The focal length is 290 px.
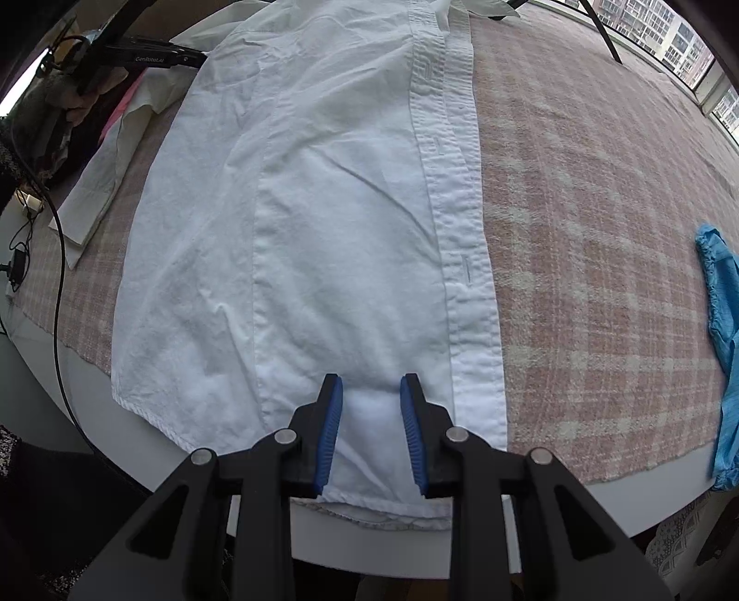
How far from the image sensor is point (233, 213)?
157 mm

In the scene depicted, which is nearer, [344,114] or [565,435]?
[565,435]

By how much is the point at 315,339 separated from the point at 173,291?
0.108 meters

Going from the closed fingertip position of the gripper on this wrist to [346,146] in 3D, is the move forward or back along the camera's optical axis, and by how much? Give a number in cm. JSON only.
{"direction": "forward", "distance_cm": 2.8}

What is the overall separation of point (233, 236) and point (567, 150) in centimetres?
24.3

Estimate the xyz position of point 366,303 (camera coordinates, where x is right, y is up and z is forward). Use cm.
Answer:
(-0.2, 0.1, 13.4)

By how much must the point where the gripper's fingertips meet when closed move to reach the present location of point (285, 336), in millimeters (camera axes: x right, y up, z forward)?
(-44, 21, 9)

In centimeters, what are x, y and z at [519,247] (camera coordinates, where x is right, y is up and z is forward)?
(8.5, 3.4, 14.3)

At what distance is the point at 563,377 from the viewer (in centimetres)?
12.7

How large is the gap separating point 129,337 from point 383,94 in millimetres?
257

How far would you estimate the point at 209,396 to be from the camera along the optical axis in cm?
14.0

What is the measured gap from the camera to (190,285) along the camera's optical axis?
0.154m

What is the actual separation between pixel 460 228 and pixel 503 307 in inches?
1.85

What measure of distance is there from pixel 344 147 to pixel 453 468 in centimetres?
17.4

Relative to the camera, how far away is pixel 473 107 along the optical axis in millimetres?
165

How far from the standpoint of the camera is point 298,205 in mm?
150

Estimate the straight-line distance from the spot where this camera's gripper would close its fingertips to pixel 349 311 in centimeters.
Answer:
3.6

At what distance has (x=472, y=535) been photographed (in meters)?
0.042

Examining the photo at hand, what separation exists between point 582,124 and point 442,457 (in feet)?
0.887

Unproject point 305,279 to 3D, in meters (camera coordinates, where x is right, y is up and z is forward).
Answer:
(-0.033, 0.014, 0.141)

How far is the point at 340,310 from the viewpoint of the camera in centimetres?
13.5

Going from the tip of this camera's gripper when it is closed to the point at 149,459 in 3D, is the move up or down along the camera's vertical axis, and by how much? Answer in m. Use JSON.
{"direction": "down", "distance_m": 0.082}

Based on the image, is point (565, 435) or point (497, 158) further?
point (497, 158)

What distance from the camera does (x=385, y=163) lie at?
150 millimetres
